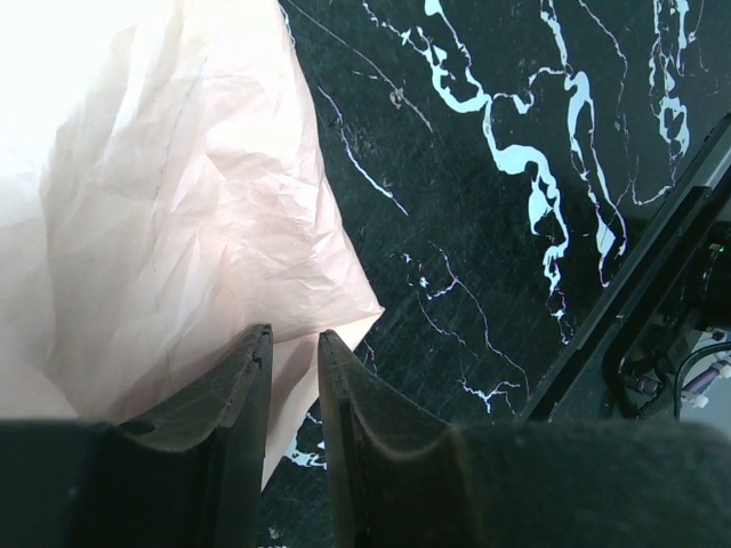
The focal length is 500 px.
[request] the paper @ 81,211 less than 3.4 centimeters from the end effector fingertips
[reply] no
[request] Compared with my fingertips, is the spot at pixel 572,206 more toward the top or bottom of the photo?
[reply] top
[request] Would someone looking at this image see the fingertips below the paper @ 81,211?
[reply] yes
